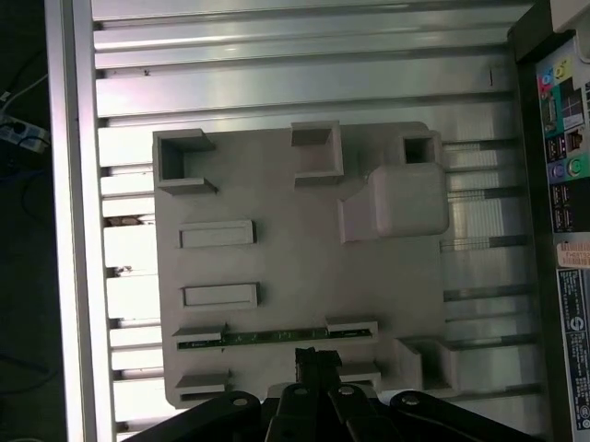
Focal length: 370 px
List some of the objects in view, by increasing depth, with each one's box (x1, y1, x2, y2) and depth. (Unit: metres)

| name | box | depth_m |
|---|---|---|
| green memory module | [178, 328, 372, 350] | 0.260 |
| gray plastic board | [155, 123, 443, 407] | 0.279 |
| white power strip | [0, 115, 51, 154] | 1.087 |

